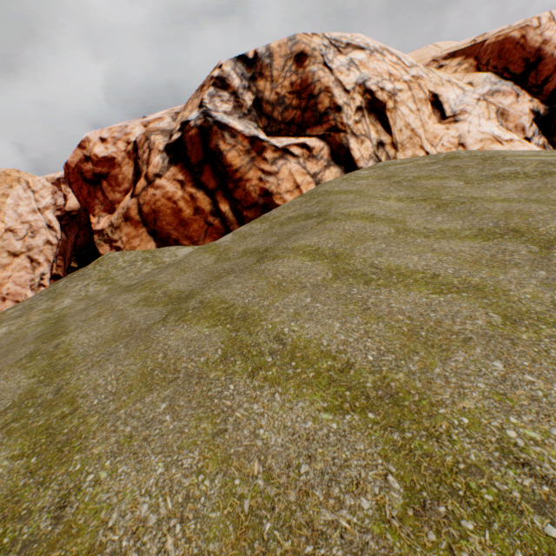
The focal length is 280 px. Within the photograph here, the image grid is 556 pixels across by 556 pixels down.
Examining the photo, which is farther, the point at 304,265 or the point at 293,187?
the point at 293,187

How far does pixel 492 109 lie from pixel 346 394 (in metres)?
34.7

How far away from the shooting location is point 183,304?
23.9 feet

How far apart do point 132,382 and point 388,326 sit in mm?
4219

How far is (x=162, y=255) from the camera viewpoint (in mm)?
20344

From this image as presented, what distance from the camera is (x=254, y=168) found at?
62.0ft

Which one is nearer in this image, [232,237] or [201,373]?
[201,373]

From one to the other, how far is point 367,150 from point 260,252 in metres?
14.2

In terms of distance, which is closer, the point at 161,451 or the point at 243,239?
the point at 161,451

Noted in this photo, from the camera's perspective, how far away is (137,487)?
273 centimetres

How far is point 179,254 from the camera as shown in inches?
789

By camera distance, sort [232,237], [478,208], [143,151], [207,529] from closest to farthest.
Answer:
[207,529]
[478,208]
[232,237]
[143,151]

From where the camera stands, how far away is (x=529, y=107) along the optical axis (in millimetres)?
26344

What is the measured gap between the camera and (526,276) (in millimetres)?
5035

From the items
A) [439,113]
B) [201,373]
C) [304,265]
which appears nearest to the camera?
[201,373]

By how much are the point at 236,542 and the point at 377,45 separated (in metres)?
29.4

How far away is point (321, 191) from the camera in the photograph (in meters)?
15.0

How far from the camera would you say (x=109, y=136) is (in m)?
23.9

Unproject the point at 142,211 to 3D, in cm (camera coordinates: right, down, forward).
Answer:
(-1043, -513, 2147)

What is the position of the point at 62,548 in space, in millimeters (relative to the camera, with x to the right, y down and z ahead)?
(-1863, 2335, 2398)

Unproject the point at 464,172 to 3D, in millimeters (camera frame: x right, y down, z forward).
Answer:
(8588, -4865, 12812)

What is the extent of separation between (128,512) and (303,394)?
6.66ft

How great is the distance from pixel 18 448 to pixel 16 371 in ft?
12.7
